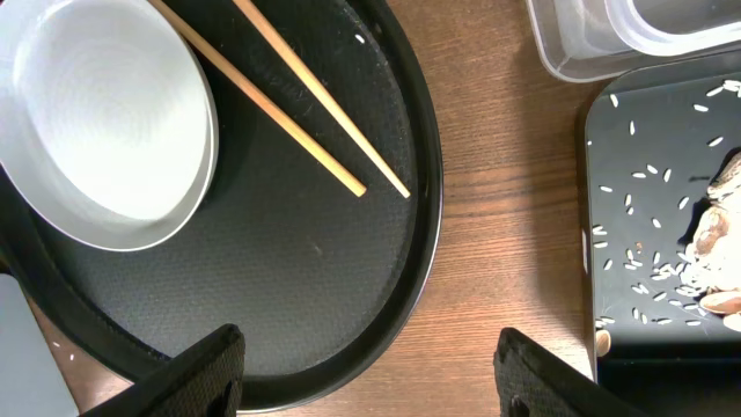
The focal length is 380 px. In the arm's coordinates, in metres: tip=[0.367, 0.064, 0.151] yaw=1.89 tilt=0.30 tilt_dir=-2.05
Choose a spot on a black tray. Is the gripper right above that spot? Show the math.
Black tray: at (296, 261)
Spot straight below the gripper: (418, 213)
Offset right in the image ≈ -0.086 m
Offset up in the image ≈ -0.041 m
Image right, in the arm's axes = (cos(yaw), sin(yaw)) = (cos(1.89), sin(1.89)) = (-0.314, 0.949)
Image up, in the arm's axes = (-sin(yaw), cos(yaw)) = (-0.949, -0.314)
Move = offset right · image right + offset up · image up = -0.086 · (-0.314, 0.949) + (-0.041) · (-0.949, -0.314) = (0.066, -0.069) m
Target = tip + move = (0.367, 0.064) + (0.066, -0.069) = (0.433, -0.005) m
Distance to move = √(0.066² + (-0.069)²) = 0.095 m
Lined up (within 0.02 m)? 0.095 ≥ 0.02, so no
